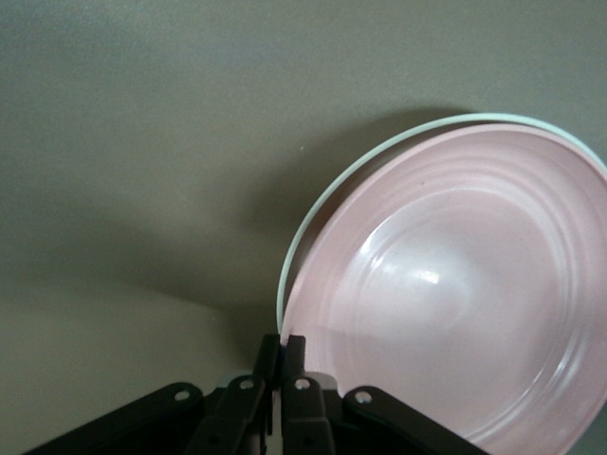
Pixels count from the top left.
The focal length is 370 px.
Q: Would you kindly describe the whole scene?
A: A round, glossy pink dish sits over another dish with a pale mint rim, on the right side of the view. A black gripper reaches in from the bottom, with its tips at the edge of the dishes. The background is a plain greyish surface with soft shadows.
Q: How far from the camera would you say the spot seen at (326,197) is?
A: Roughly 19.0 cm
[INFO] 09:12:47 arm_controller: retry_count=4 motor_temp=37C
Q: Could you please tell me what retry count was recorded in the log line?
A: The recorded retry count was 4.
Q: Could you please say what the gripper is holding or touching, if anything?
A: The rims of the dishes, it appears.
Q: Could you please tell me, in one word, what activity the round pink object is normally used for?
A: Eating
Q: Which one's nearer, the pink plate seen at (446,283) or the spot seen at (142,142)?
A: The spot seen at (142,142)
